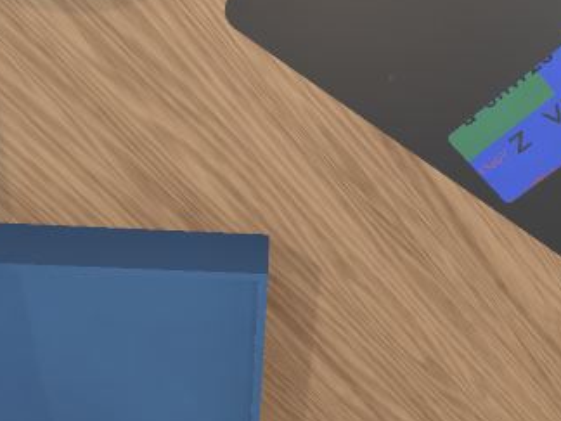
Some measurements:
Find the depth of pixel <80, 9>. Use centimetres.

approx. 33.6 cm

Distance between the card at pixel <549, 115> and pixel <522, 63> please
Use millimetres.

approx. 32 mm

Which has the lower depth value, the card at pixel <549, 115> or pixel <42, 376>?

the card at pixel <549, 115>

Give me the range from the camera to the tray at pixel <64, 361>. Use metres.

approx. 0.440 m

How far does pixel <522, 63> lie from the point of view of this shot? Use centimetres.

approx. 34.8 cm

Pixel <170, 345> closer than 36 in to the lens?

yes

